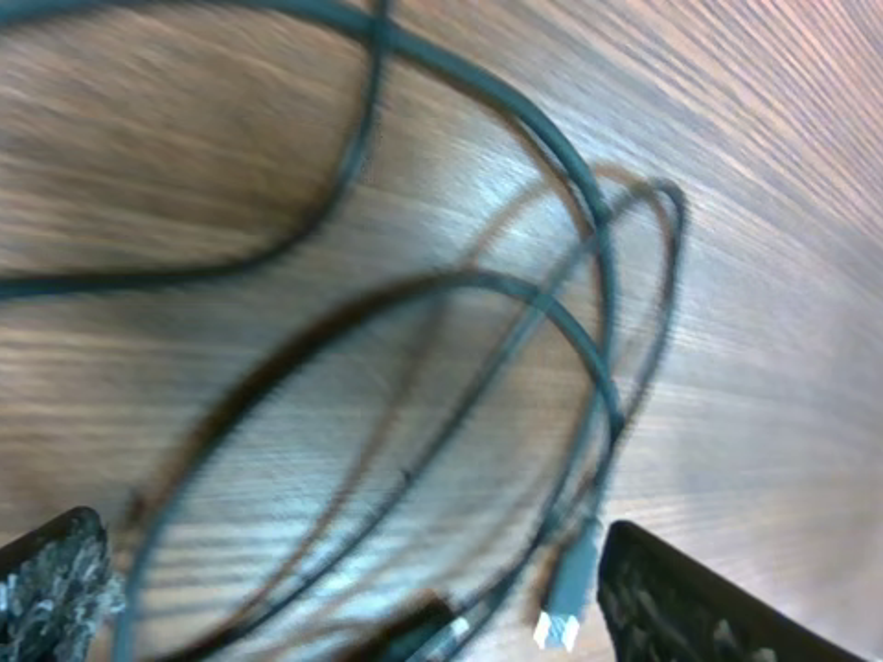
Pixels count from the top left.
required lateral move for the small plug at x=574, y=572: Right.
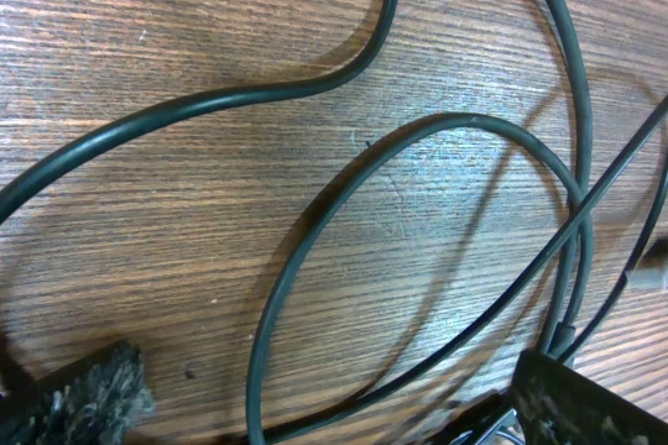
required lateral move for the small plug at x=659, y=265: Right.
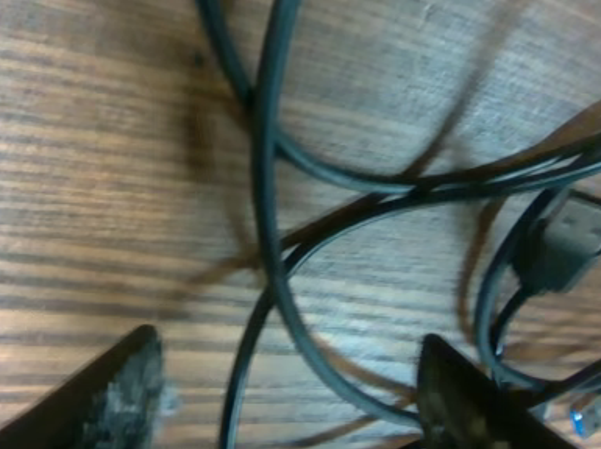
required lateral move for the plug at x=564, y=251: Right.
